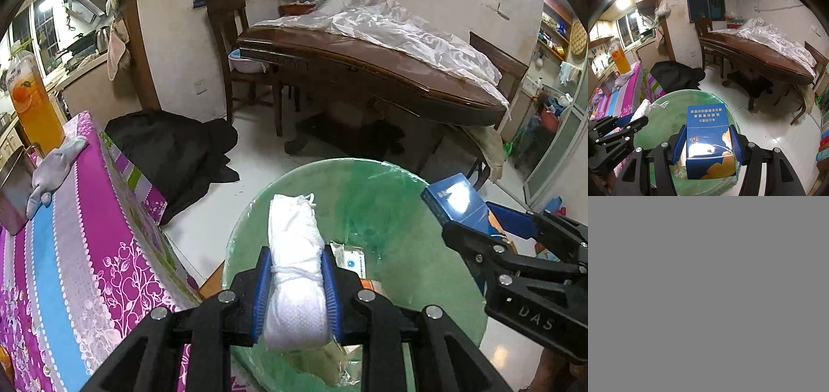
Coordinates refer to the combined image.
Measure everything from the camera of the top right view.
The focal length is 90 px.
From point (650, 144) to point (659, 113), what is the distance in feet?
0.32

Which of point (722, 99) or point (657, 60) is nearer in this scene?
point (722, 99)

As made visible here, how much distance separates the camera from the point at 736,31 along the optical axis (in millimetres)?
597

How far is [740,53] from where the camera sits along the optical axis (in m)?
0.40

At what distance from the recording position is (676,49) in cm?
124.2

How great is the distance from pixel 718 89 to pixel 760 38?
0.90 meters

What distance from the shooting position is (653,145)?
214 millimetres

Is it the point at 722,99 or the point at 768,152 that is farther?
the point at 722,99

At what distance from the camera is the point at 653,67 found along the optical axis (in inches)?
52.35

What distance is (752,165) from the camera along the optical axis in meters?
0.05

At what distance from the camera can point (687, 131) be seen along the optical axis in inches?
4.27

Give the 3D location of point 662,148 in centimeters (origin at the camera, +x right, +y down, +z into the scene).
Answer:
(-4.0, 4.0, 6.7)

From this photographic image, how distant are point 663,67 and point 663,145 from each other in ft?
4.93

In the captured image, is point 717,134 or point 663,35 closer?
point 717,134

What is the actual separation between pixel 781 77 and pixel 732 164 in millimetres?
420

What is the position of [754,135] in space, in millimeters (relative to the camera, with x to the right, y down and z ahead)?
(483, 340, 836)

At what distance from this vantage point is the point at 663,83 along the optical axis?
3.668 ft
